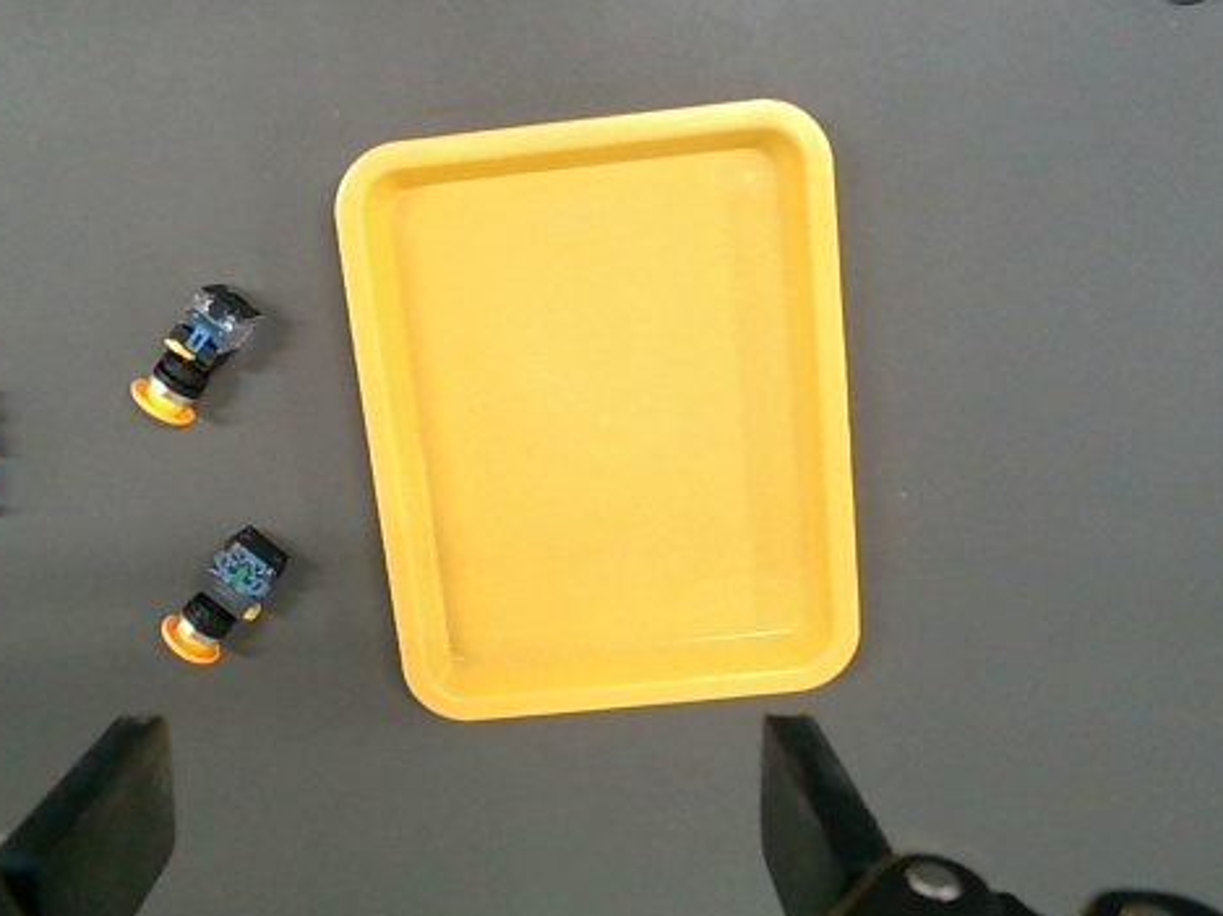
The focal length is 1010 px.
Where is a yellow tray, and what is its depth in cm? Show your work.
Position in the image: (598, 418)
Edges: (576, 120), (640, 706)
Apparent span = √((640 − 576)² + (706 − 120)²) = 589 px
Actual span ≈ 33.6 cm
Depth = focal length × actual span / apparent span = 1010 × 33.6 / 589 = 57.6 cm
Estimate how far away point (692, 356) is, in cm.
58.0
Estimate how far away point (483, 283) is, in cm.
57.6
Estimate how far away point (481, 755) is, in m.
0.636
